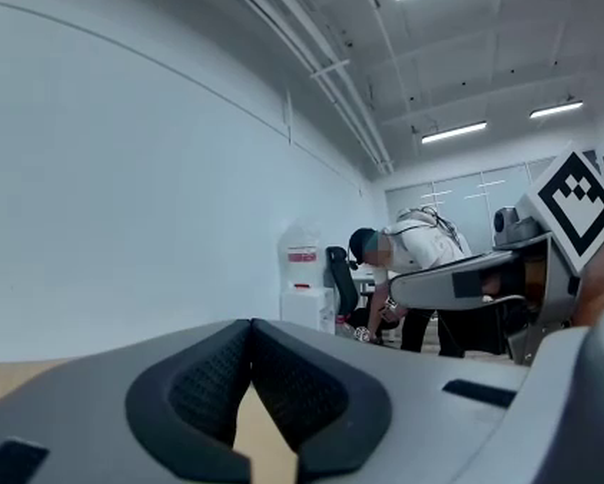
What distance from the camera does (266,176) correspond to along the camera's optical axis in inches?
65.16

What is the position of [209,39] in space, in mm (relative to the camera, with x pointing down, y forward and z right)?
(-1618, 1182, -655)

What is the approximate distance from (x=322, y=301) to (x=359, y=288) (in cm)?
127.1

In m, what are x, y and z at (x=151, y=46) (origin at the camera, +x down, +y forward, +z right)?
(-1.180, 0.781, -0.851)

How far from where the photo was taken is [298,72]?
2.393m

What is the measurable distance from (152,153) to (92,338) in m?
0.899

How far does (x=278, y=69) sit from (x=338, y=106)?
2.831 ft

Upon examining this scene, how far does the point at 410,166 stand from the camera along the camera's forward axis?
476.8 centimetres

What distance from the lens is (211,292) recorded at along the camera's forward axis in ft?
3.694

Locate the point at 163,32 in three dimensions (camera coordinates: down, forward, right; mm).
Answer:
(-1385, 840, -836)

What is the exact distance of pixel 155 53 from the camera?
81.2cm

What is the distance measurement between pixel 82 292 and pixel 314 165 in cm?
239.0

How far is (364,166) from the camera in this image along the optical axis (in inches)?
184.53

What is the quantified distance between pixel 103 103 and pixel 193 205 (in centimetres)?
70.4

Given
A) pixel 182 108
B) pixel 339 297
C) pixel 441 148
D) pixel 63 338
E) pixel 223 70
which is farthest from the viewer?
pixel 441 148

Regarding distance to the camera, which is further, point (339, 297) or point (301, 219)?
point (339, 297)

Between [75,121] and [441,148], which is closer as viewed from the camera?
[75,121]

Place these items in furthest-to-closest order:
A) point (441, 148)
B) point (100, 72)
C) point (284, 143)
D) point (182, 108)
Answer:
1. point (441, 148)
2. point (284, 143)
3. point (182, 108)
4. point (100, 72)

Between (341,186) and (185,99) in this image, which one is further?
(341,186)

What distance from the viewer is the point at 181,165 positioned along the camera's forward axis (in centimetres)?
99.9

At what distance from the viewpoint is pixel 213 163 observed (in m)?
1.197

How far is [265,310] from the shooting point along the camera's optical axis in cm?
151.6

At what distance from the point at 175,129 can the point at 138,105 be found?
24.6 centimetres
